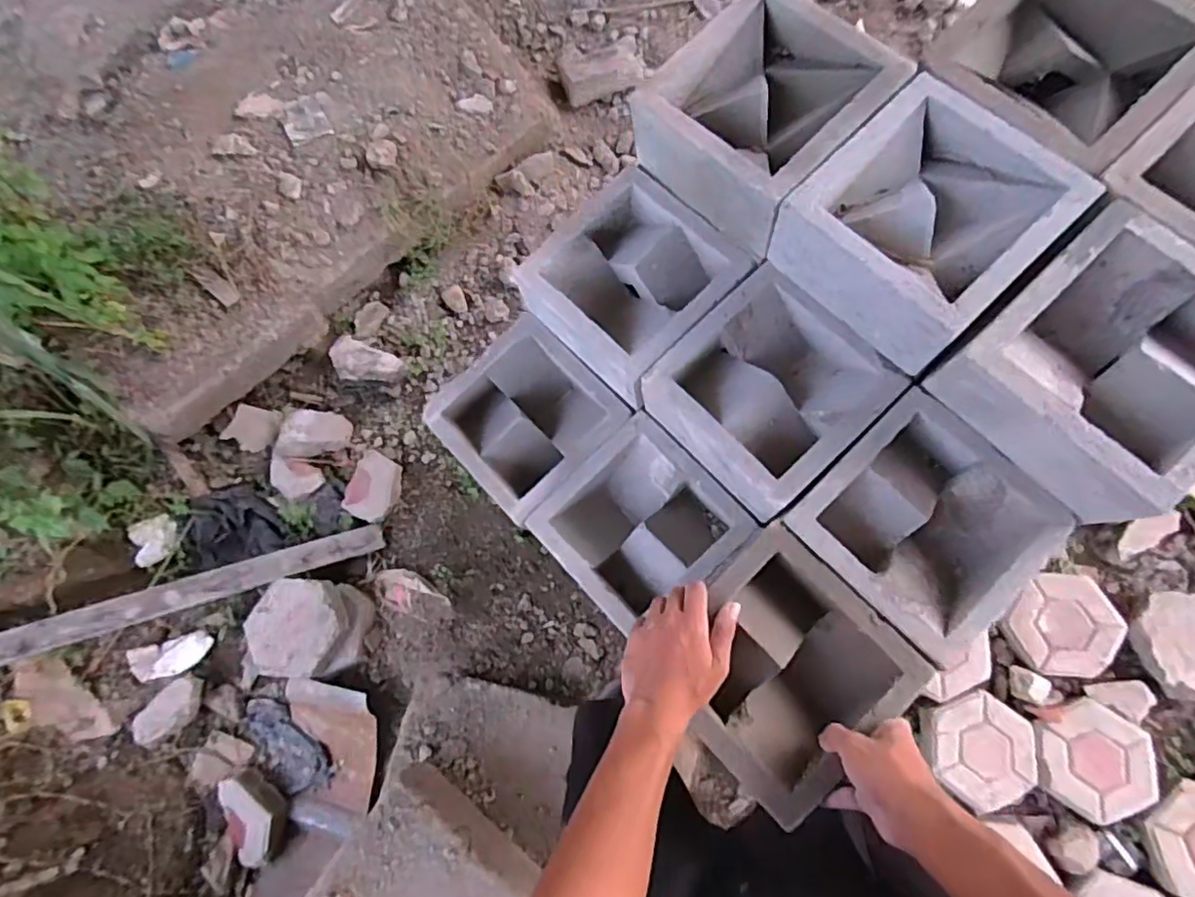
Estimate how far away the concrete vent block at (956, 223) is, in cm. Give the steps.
Edges: (824, 309), (1011, 126)
True size ≈ 25.7 cm
Size in the image = √((1011 - 824)² + (309 - 126)²) = 262 px
Focal length ≈ 610 px
Depth = focal length · true size / size in the image = 610 · 25.7 / 262 = 59.8 cm
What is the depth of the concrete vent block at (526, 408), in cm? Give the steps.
Edges: (466, 470), (578, 358)
True size ≈ 20.8 cm
Size in the image = √((578 - 466)² + (470 - 358)²) = 158 px
Depth = focal length · true size / size in the image = 610 · 20.8 / 158 = 80.3 cm
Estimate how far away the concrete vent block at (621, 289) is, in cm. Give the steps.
Edges: (688, 207), (570, 349)
True size ≈ 22.1 cm
Size in the image = √((688 - 570)² + (349 - 207)²) = 185 px
Depth = focal length · true size / size in the image = 610 · 22.1 / 185 = 72.9 cm
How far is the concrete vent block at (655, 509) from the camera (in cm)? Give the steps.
Edges: (578, 586), (702, 469)
True size ≈ 21.3 cm
Size in the image = √((702 - 578)² + (586 - 469)²) = 170 px
Depth = focal length · true size / size in the image = 610 · 21.3 / 170 = 76.4 cm
